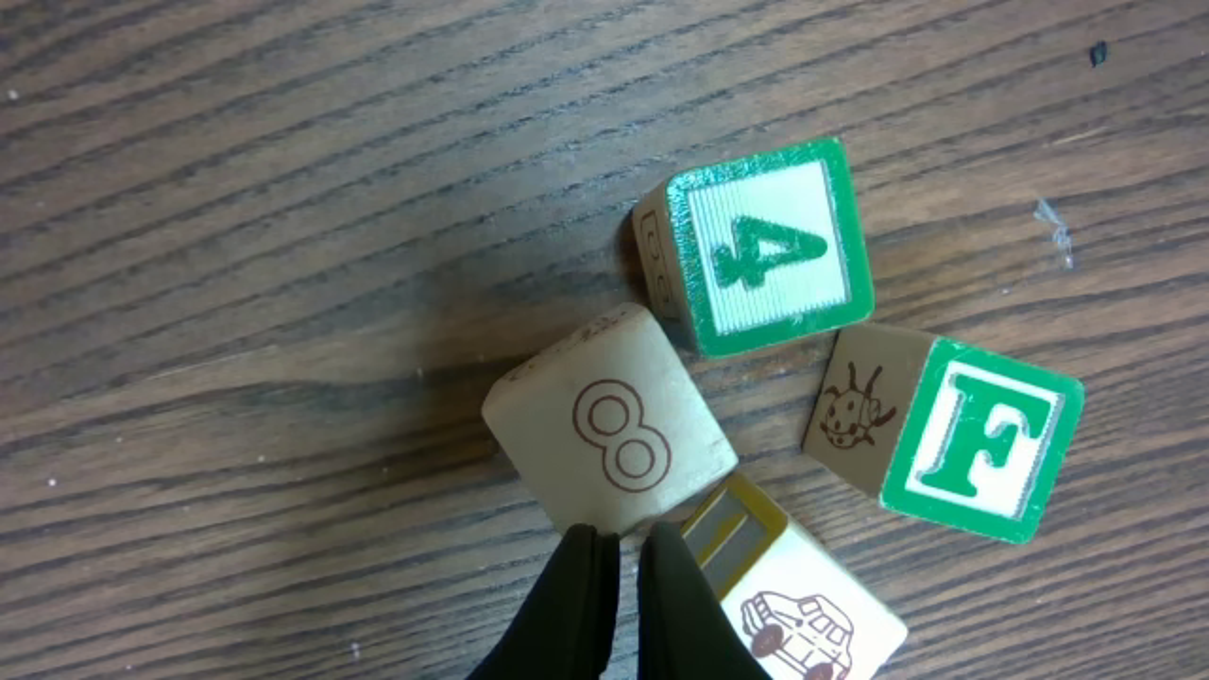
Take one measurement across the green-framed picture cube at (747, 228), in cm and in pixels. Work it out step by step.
Real size ≈ 2.8 cm
Opposite edges: (732, 161), (775, 342)
Apparent size = √((775 - 732)² + (342 - 161)²) = 186 px
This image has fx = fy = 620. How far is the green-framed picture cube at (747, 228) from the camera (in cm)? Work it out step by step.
Distance = focal length × real size / apparent size = 620 × 2.8 / 186 = 9.3 cm
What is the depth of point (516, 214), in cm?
12.0
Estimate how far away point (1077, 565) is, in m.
0.14
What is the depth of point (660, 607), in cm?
6.6
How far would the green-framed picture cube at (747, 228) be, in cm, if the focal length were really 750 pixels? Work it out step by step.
Distance = focal length × real size / apparent size = 750 × 2.8 / 186 = 11.3 cm
